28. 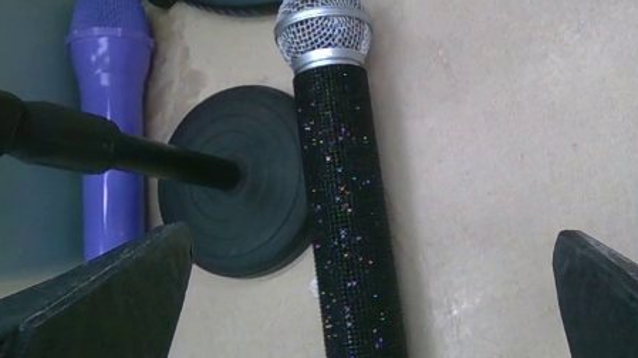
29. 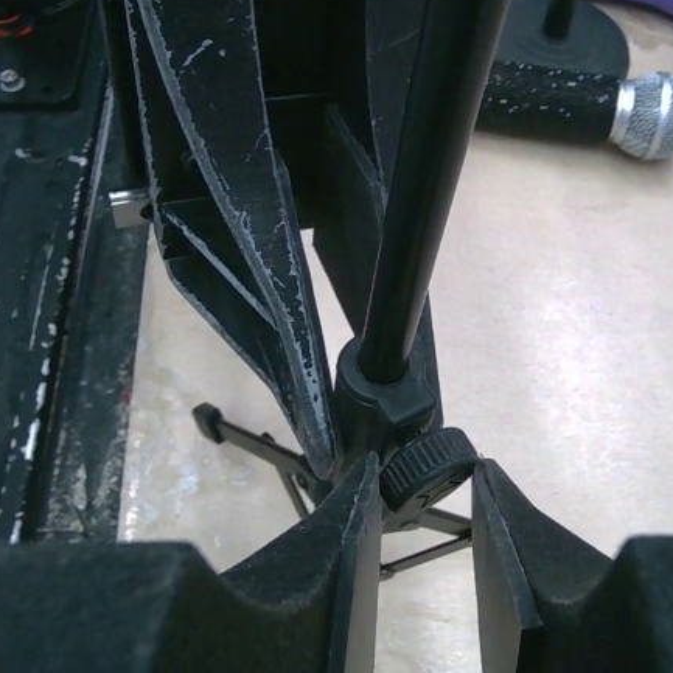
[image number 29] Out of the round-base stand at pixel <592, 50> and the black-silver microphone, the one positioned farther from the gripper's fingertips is the round-base stand.
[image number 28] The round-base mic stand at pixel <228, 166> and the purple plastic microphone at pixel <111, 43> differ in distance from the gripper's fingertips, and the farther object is the purple plastic microphone.
